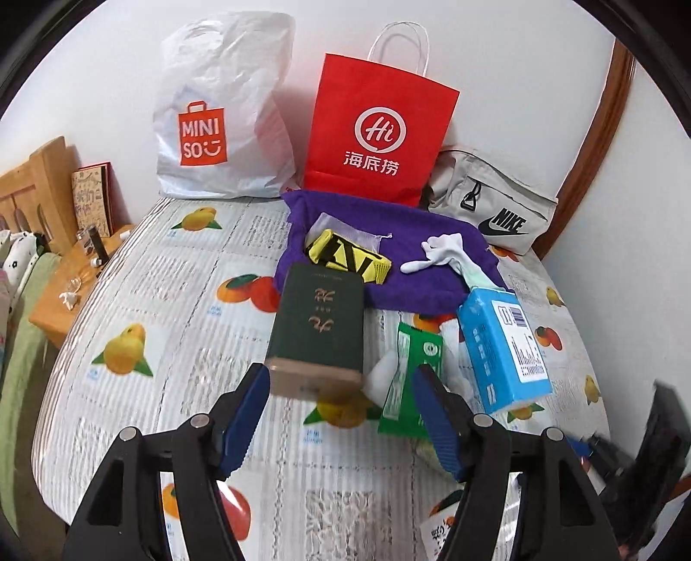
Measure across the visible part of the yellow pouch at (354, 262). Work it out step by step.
Physical size: about 10.1 cm
Opposite edges: (313, 241), (385, 278)
Size in the image = sqrt((385 - 313)^2 + (278 - 241)^2) = 81 px
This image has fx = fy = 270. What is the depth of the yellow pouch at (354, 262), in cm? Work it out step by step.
Distance = focal length * physical size / size in the image = 270 * 10.1 / 81 = 33.7 cm
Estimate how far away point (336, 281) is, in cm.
25.9
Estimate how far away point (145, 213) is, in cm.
56.8
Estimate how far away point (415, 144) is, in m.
0.39
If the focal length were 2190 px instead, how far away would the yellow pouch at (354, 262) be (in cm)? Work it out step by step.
Distance = focal length * physical size / size in the image = 2190 * 10.1 / 81 = 273.1 cm
